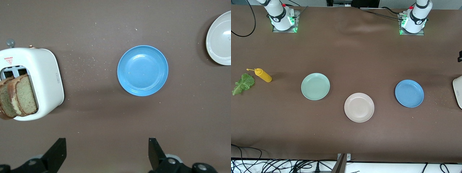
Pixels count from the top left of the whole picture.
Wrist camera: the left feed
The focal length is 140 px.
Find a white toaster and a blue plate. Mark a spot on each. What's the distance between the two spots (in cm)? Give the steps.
White toaster: at (45, 72), depth: about 44.0 cm
Blue plate: at (142, 70), depth: about 55.8 cm
Offset across the image: about 33.0 cm
Depth offset = 55.8 - 44.0 = 11.8 cm
Distance = sqrt(offset across the image^2 + depth offset^2) = sqrt(33.0^2 + 11.8^2) = 35.0 cm
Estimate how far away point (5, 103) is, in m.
0.365
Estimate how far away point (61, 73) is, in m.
0.562
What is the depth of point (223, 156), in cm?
65.5
